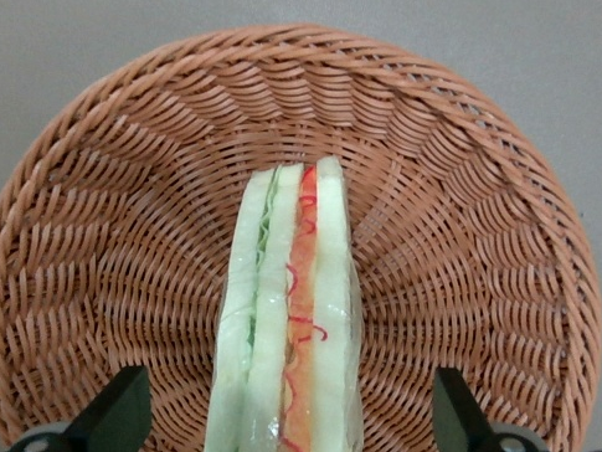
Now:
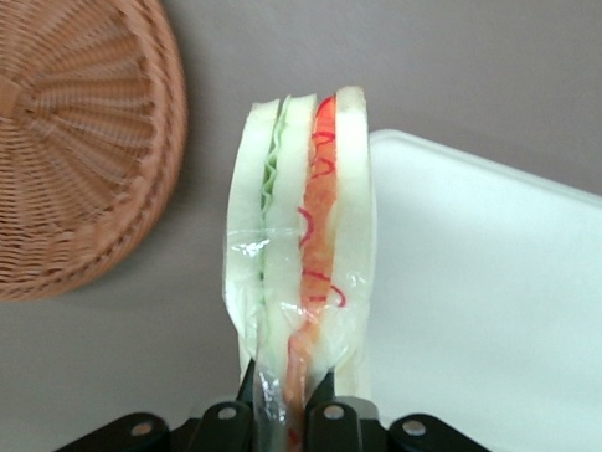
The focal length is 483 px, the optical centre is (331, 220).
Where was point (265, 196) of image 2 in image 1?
moved
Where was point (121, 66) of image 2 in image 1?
[456, 327]
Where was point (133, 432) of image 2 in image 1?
on the gripper
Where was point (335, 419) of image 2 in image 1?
on the gripper
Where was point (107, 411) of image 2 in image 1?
out of view
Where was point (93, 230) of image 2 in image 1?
out of view
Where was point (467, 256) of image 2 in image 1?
out of view
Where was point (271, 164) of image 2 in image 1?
moved
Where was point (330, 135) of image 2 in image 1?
moved
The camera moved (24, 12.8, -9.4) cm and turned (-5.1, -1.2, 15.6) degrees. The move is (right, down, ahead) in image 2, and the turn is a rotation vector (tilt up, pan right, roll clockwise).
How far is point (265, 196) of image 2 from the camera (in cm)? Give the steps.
Match in image 1: it moved, so can't triangulate
Estimated depth: about 17.0 cm
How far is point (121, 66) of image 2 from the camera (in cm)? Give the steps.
Match in image 1: (456, 327)
Lens distortion: small
Corrected for the turn = (456, 327) rotated by (5.1, 1.2, -15.6) degrees = (483, 245)
Shift in x = 483 - 121 = 362 px
Pixels from centre = 483 - 331 = 152 px
Depth = (focal length * move right - pixels from centre * move ahead) / shift = (483 * 24 - 152 * (-9.4)) / 362 = (11592 - (-1428.8)) / 362 = 13020.8 / 362 = 36.0 cm
